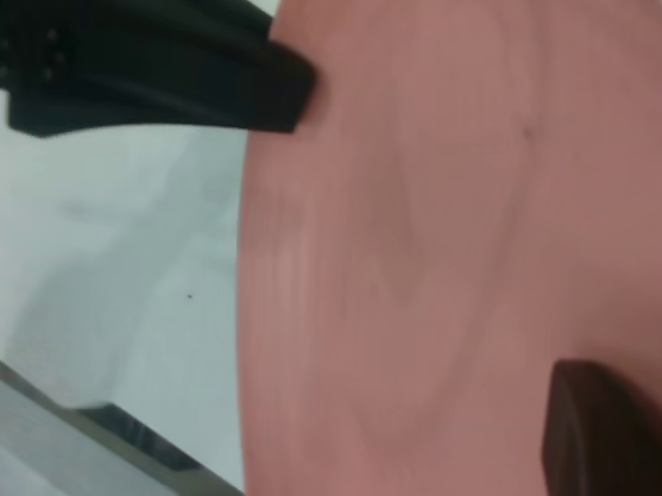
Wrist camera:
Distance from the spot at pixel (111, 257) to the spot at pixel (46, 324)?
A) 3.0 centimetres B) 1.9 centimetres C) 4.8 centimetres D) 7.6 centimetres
D

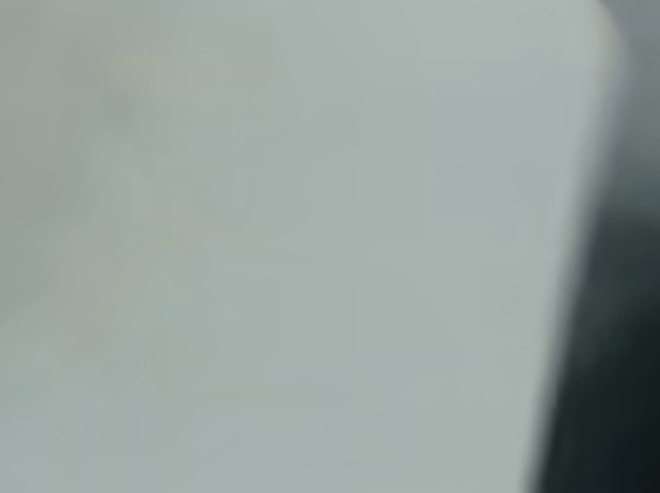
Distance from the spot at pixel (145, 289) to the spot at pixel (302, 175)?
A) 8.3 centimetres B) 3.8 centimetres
A

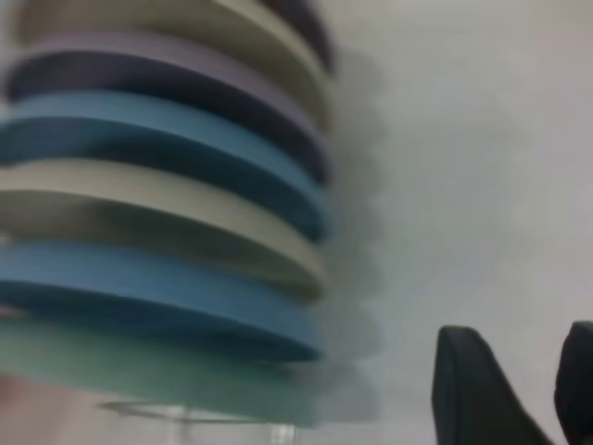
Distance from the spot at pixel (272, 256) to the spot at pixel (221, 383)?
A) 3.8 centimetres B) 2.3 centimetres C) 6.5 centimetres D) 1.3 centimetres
C

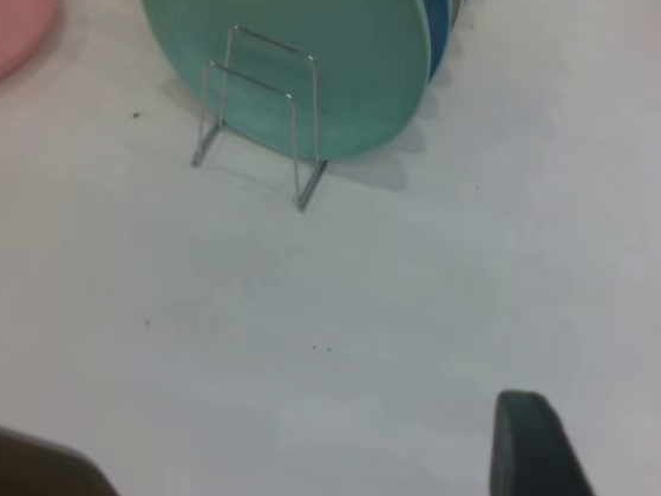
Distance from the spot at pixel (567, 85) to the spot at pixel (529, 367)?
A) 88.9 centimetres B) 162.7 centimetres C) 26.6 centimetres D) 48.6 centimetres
C

